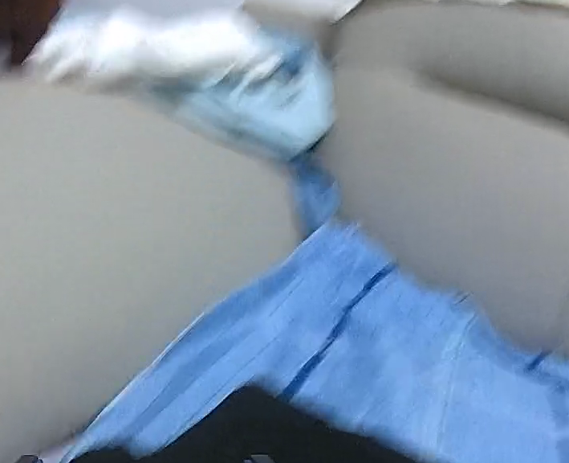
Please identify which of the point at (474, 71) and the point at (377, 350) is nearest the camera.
The point at (377, 350)
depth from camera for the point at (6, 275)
31.4 cm
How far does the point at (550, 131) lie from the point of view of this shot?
64.2 cm
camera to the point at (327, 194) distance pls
67.5 cm
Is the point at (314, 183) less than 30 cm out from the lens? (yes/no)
No
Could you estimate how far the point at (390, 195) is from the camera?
66.1 cm
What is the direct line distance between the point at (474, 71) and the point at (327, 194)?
24.0 cm
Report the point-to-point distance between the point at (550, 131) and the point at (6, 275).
58.5 cm
